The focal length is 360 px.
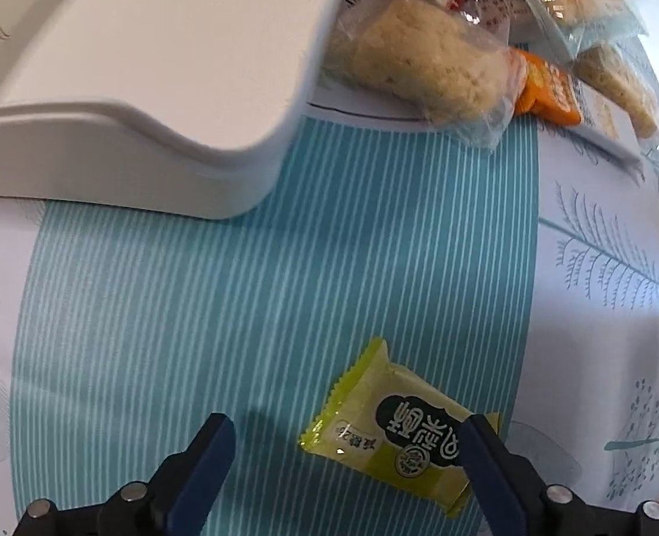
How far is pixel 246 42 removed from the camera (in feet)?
0.327

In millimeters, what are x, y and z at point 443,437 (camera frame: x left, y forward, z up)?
(-42, 119, -62)

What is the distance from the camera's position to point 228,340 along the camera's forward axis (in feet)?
0.402

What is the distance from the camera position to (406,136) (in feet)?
0.492

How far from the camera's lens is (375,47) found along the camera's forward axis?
15.8cm

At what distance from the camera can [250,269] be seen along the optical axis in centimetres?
12.8

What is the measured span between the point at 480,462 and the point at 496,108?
0.553ft

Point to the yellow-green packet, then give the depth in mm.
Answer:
[392, 432], 118 mm

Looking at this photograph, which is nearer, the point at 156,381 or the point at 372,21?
the point at 156,381

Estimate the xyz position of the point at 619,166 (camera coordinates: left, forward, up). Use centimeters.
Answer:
(-19.7, 18.4, 8.1)

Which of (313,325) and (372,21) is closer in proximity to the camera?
(313,325)

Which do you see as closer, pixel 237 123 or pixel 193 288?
pixel 237 123

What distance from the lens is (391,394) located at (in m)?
0.121

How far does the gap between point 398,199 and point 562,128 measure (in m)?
0.131

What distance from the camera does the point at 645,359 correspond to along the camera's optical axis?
16.3cm

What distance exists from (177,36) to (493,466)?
0.163 metres

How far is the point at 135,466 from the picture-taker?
0.107 meters

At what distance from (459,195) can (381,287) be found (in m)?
0.056

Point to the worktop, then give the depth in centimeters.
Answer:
(256, 310), 12.6 centimeters
